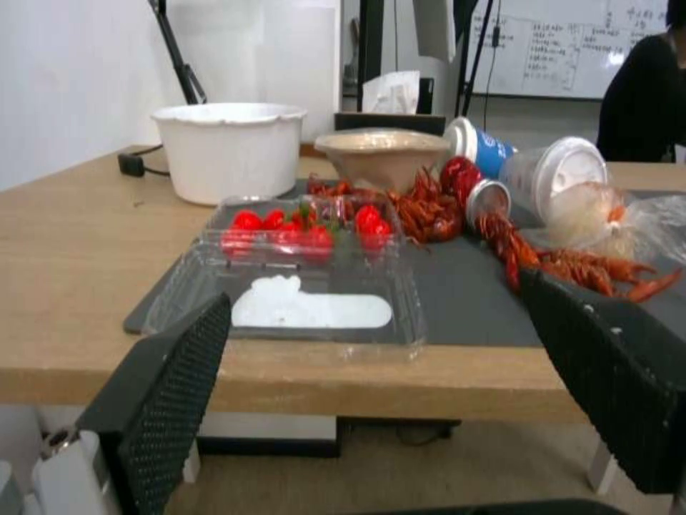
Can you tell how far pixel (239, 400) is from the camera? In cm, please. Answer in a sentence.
That's 22.2cm.

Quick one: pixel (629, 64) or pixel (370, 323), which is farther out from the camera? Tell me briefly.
Pixel (629, 64).

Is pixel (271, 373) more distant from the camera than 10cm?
Yes.

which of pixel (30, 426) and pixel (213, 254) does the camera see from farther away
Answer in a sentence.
Pixel (30, 426) is the farther one.

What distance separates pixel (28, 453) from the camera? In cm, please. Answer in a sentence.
It's about 99.6cm away.

